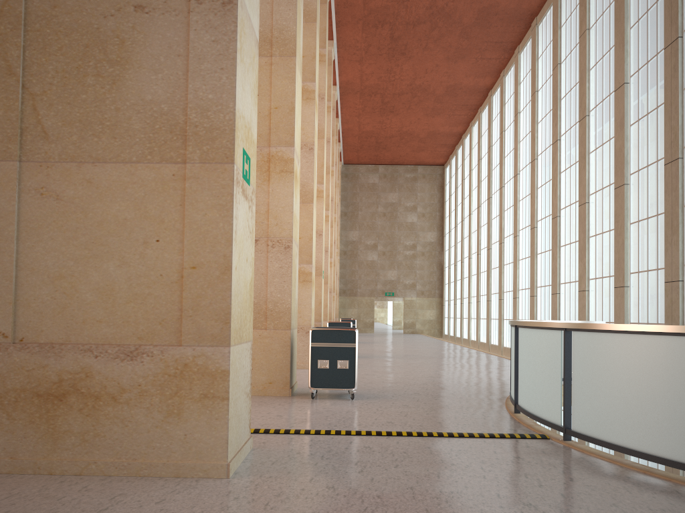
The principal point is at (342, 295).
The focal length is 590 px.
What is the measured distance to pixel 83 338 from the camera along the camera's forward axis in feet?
21.9

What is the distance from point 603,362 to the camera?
7.92 meters

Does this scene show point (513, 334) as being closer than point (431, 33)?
Yes

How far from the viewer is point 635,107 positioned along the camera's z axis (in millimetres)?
19833

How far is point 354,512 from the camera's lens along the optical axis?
5.48 meters

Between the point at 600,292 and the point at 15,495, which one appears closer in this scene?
the point at 15,495

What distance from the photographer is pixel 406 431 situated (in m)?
9.15

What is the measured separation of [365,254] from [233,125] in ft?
178

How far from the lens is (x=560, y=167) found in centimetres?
2678

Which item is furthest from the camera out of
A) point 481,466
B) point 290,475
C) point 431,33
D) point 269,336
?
point 431,33

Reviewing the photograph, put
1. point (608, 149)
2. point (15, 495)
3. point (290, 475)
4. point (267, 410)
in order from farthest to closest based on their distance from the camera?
1. point (608, 149)
2. point (267, 410)
3. point (290, 475)
4. point (15, 495)

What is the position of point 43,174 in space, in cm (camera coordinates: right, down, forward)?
(-341, -138, 674)

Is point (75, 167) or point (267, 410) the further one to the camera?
point (267, 410)

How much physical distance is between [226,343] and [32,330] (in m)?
2.21

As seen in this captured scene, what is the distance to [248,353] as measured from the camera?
778 cm

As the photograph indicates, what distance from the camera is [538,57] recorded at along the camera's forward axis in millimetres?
30309

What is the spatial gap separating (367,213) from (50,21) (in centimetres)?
5461

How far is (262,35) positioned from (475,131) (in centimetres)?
3521

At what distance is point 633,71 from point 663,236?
20.2 feet

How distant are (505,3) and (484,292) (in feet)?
62.9

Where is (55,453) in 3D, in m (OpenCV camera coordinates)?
(-3.20, 1.77, 6.61)

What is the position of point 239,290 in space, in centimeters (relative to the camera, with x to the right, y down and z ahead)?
(-123, -6, 706)

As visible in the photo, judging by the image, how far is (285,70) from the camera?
13403 mm
